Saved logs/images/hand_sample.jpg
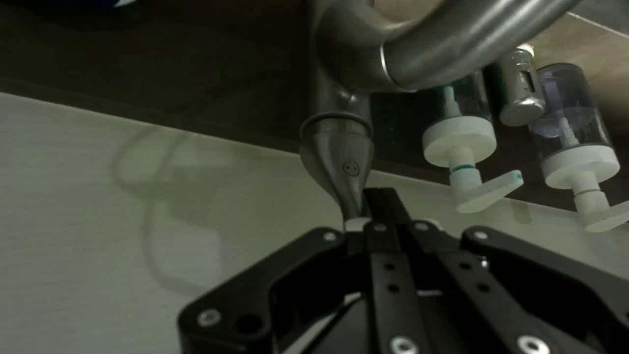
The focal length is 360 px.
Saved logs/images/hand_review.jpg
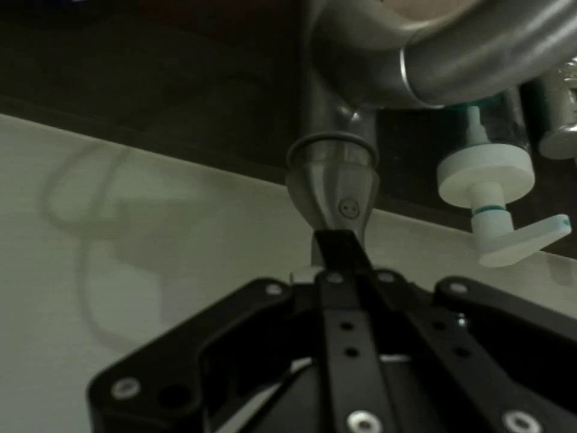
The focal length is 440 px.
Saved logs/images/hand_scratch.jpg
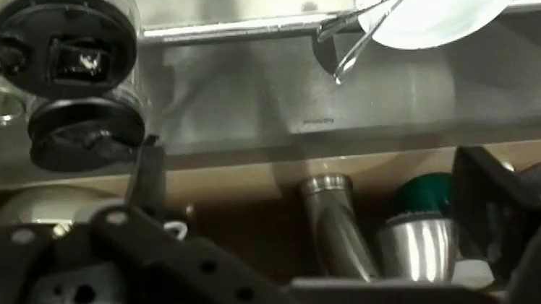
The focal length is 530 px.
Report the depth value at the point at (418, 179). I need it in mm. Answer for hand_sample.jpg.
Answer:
383mm
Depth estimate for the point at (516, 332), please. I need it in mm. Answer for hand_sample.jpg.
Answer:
72mm
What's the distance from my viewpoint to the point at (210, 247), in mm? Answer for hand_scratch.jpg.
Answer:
98mm
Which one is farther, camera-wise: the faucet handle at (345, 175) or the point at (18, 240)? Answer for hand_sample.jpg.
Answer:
the point at (18, 240)
